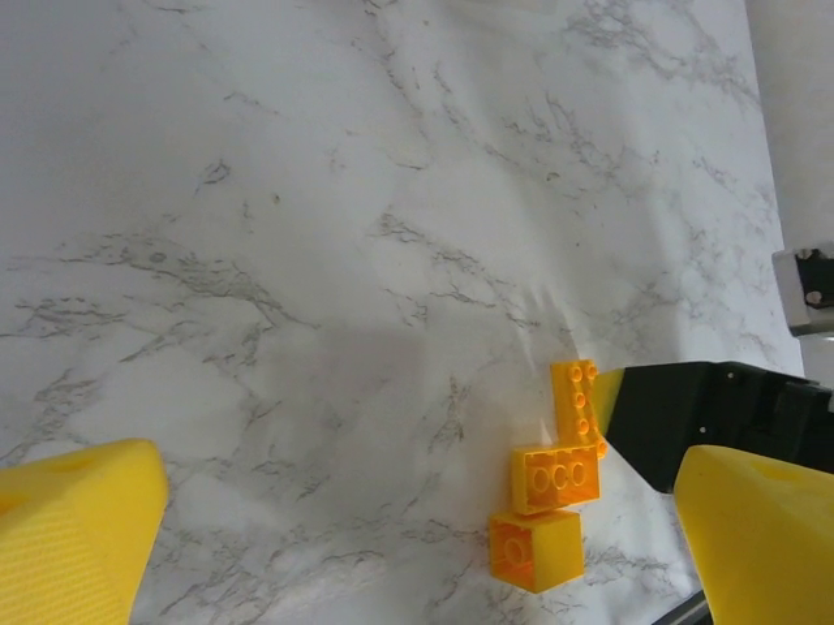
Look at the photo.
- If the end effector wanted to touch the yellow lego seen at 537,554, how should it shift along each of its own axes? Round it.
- Travel 6 centimeters right, 15 centimeters down and 9 centimeters forward.
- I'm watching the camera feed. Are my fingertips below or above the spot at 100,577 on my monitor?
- The fingertips appear above the spot at 100,577 in the shot.
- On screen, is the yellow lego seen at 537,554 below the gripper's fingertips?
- Yes.
